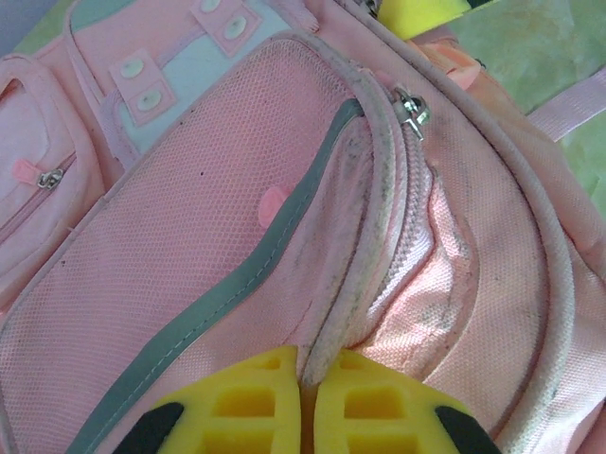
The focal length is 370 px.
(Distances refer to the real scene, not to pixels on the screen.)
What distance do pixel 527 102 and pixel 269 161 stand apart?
0.21 metres

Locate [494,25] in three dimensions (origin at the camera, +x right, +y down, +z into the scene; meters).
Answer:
(0.143, -0.151, 0.275)

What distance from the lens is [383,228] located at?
0.278 ft

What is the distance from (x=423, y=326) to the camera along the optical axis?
0.305ft

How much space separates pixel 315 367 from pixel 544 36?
1.001 ft

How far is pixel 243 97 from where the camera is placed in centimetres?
14.6

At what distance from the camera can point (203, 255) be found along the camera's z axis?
13.7 centimetres

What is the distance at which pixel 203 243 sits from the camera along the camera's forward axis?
13.8cm

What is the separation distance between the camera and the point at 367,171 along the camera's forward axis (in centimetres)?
9.2

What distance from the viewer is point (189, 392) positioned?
68 mm

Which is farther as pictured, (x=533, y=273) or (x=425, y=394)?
(x=533, y=273)

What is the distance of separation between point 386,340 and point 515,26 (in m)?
0.29

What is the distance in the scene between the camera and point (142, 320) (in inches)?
5.79

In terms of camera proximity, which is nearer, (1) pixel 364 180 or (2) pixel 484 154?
(1) pixel 364 180

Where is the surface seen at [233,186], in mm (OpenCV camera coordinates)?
(-26, -15, 139)

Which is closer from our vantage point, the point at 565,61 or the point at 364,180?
the point at 364,180

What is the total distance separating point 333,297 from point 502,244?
0.06 meters

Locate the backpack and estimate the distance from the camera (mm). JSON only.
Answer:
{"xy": [189, 218], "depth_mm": 144}
